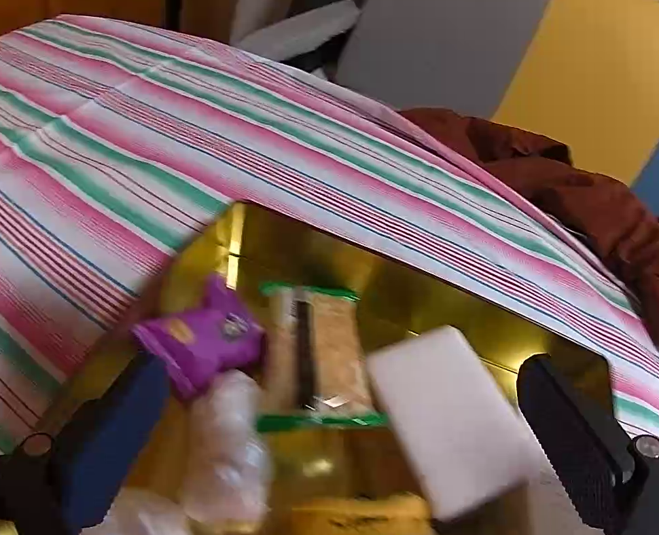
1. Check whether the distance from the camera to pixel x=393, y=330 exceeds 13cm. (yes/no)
Yes
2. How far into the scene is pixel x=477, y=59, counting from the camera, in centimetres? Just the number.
78.8
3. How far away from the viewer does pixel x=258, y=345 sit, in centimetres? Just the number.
22.4
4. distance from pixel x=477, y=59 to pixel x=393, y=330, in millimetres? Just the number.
763
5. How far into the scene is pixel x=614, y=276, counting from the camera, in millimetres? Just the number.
388
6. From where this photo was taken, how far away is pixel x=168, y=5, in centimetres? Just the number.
89.6
